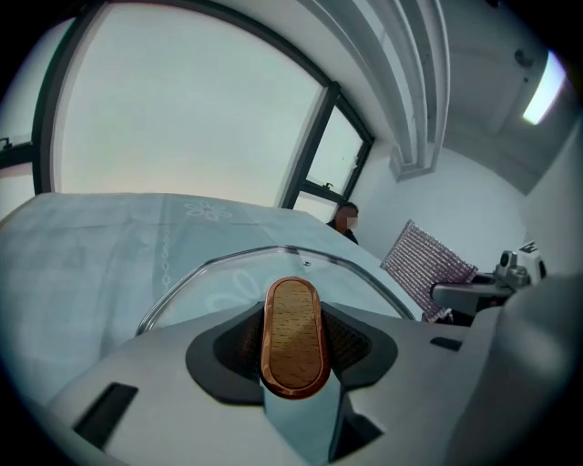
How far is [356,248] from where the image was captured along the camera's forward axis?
621 mm

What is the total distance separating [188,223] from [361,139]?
1.870 m

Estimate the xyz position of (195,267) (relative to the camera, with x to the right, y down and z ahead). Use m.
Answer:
(-0.163, 0.054, 0.202)

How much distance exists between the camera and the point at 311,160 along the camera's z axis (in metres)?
1.029

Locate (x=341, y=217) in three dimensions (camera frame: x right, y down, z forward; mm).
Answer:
(480, -179, 1275)

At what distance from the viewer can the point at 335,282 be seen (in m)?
0.318

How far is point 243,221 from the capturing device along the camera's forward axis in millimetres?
432

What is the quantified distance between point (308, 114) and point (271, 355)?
131.2 cm

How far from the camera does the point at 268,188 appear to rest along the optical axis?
3.399 feet

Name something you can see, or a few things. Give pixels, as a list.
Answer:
- scrubber (425, 261)

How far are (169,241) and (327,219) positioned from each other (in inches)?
64.13

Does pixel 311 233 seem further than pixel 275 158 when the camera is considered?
No

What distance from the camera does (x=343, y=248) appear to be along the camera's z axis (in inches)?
21.86

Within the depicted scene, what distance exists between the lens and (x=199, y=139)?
0.581 metres

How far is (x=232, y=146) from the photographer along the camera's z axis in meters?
0.715

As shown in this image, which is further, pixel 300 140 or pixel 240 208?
pixel 300 140

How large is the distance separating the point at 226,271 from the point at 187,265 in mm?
69
